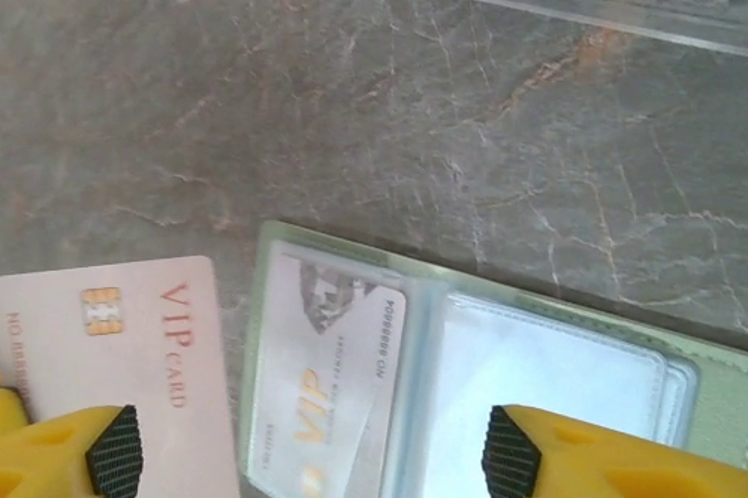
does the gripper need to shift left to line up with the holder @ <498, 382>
no
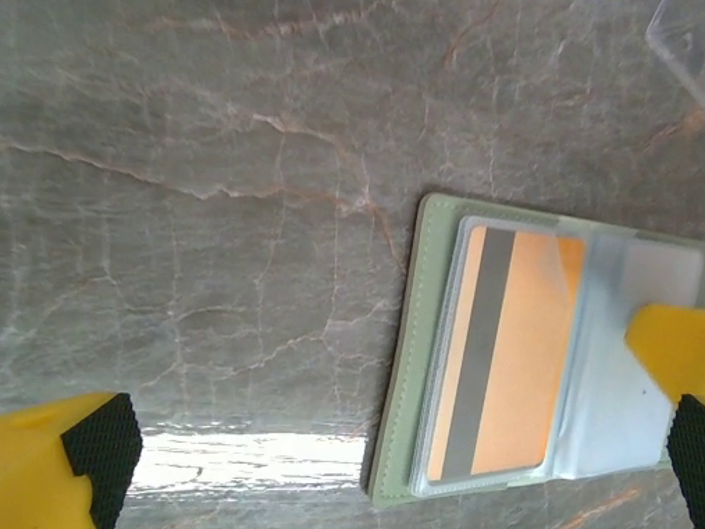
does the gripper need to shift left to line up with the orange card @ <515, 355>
no
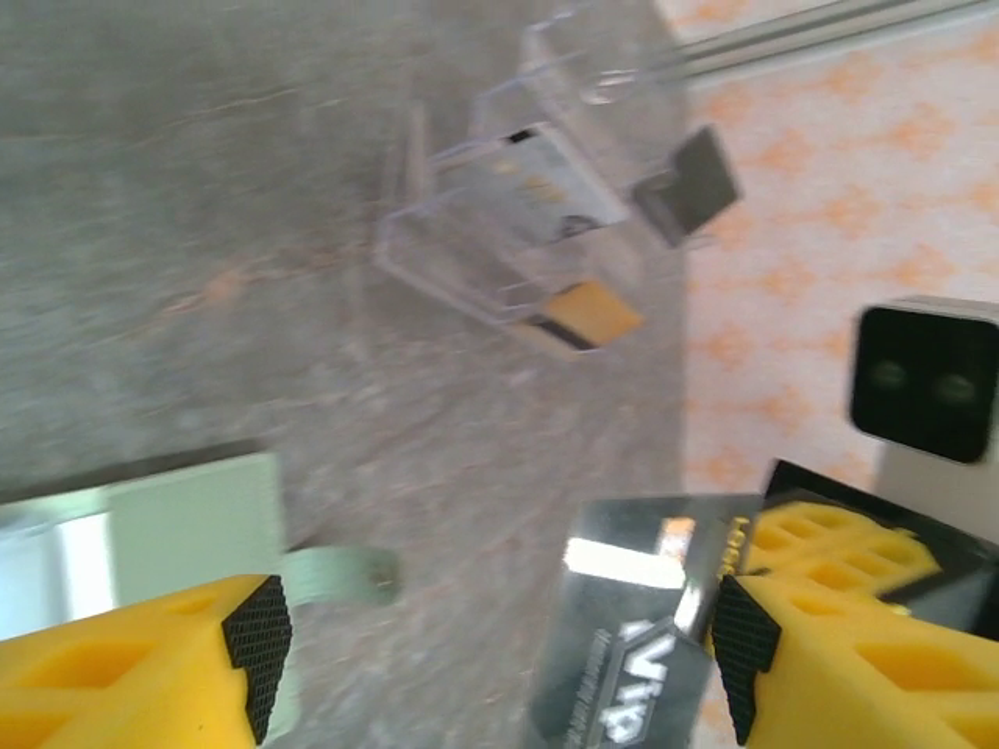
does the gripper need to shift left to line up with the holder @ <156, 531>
yes
